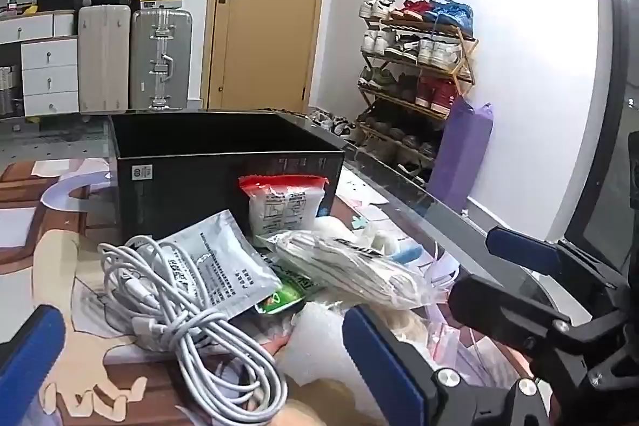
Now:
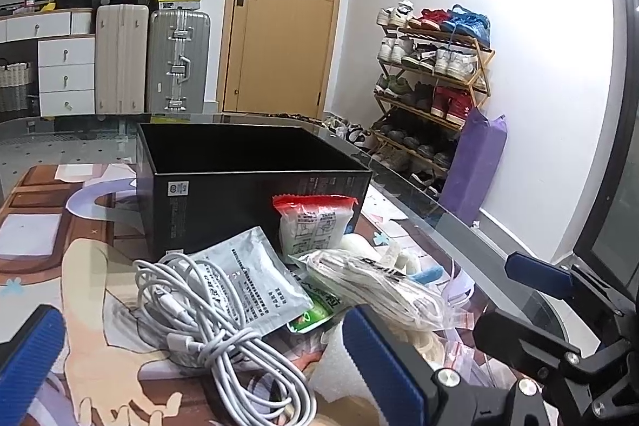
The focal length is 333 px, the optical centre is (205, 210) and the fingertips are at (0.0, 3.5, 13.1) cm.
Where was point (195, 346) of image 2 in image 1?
[158, 328]
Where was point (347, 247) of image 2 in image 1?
[321, 228]
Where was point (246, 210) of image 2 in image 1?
[216, 195]
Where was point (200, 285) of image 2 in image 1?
[164, 267]
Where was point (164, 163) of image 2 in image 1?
[129, 148]
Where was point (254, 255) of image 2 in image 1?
[222, 238]
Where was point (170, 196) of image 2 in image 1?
[135, 180]
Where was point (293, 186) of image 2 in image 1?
[262, 167]
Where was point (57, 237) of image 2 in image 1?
[31, 228]
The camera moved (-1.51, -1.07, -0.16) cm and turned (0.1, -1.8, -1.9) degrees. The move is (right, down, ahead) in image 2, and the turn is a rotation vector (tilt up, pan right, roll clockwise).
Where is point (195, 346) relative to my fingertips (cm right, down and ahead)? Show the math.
Match in image 1: (158, 328)
Lens distortion: too large to triangulate
Depth by eye ≈ 15.8 cm
Right of the camera ≈ -0.5 cm
Down from the camera ≈ 6.9 cm
Offset = (right, down, depth) - fingertips = (-0.5, 6.9, 15.8) - (0.0, 3.5, 13.1) = (-0.5, 3.4, 2.7) cm
Between the fingers? no
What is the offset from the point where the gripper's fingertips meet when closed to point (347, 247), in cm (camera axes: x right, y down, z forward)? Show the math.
Match in image 1: (321, 228)
Lens distortion: too large to triangulate
Depth by eye ≈ 24.2 cm
Right of the camera ≈ 11.1 cm
Down from the camera ≈ 2.9 cm
Offset = (right, down, depth) - fingertips = (11.1, 2.9, 24.2) - (0.0, 3.5, 13.1) = (11.1, -0.6, 11.1) cm
Between the fingers? no
